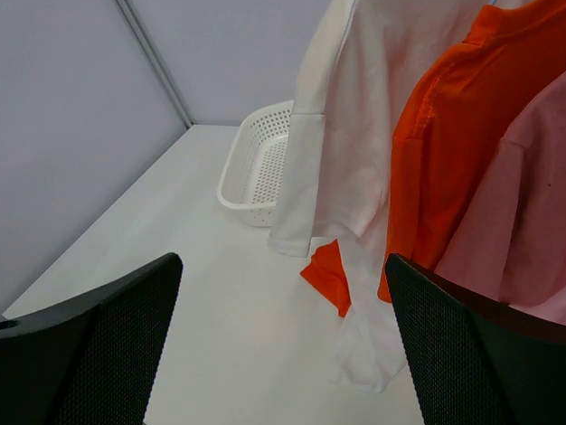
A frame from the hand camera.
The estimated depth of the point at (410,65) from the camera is 318 millimeters.
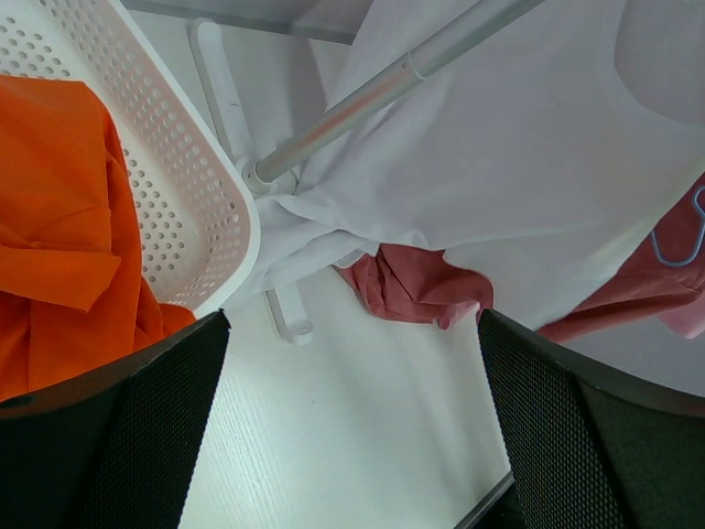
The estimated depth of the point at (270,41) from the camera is 558 millimeters.
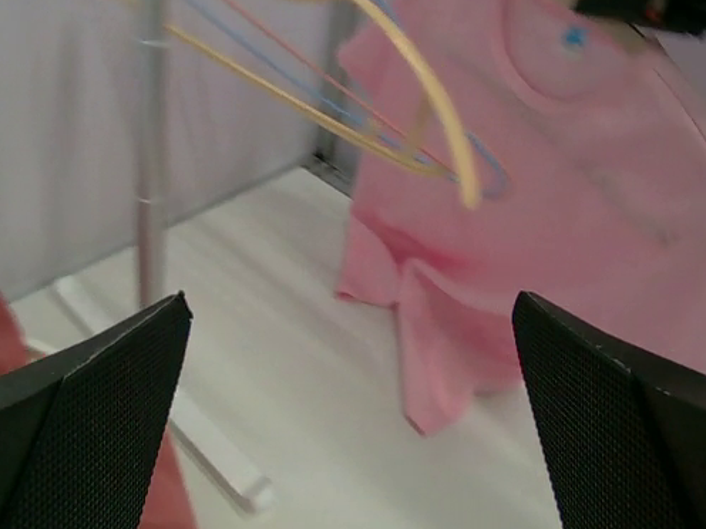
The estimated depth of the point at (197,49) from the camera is 701 millimeters.
